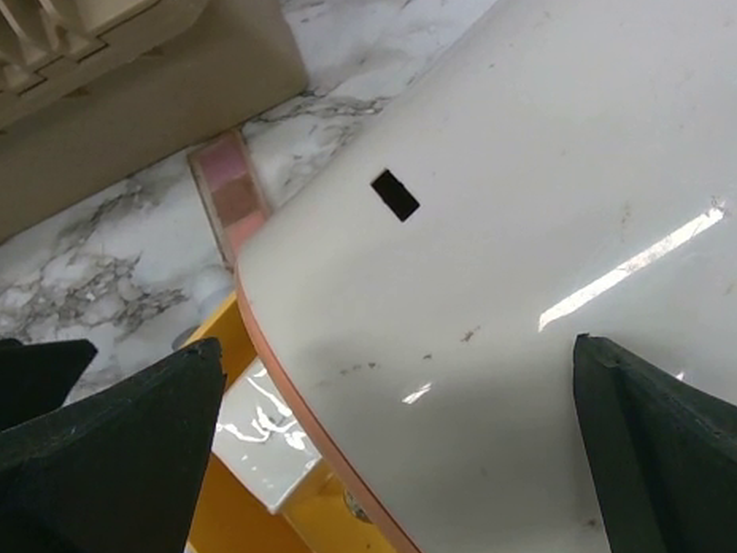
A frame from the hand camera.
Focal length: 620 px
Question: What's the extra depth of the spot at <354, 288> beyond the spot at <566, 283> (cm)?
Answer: 2.5 cm

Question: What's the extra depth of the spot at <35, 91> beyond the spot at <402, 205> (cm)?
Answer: 15.6 cm

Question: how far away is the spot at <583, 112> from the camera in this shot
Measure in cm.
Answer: 16.0 cm

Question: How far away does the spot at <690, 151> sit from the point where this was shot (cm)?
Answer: 14.6 cm

